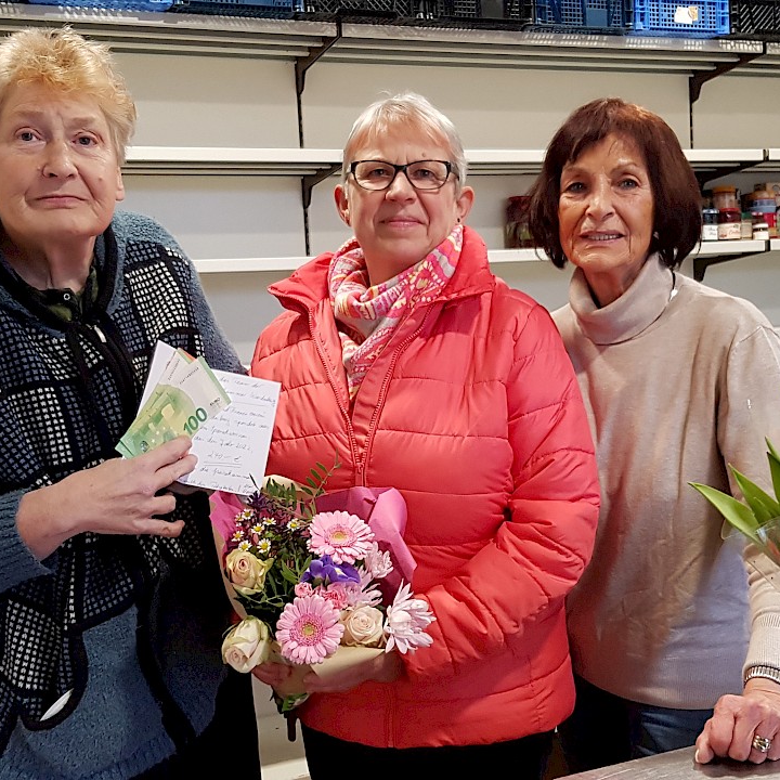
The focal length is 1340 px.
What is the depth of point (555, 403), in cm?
169.5
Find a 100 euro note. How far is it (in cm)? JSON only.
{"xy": [176, 405], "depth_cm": 159.0}
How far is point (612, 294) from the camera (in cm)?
186.1
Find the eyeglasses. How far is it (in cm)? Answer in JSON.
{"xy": [390, 173], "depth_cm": 178.4}
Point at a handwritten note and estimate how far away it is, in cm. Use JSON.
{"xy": [232, 433], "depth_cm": 160.4}
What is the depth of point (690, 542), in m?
1.761
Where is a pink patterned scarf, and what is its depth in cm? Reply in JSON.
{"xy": [380, 300], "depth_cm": 173.3}
